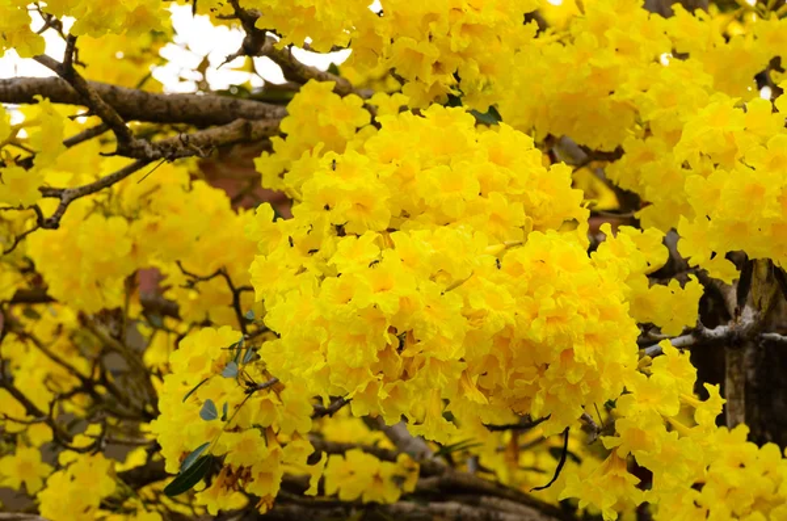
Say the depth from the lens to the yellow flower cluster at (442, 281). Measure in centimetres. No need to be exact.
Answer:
104
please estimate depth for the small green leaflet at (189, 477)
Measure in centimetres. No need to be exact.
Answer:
128
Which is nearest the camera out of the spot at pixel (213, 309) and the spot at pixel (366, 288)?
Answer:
spot at pixel (366, 288)
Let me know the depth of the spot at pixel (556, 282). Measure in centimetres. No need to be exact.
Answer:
104
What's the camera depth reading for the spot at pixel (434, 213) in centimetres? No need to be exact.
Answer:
113
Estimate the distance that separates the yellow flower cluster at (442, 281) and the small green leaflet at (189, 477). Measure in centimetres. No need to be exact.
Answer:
37
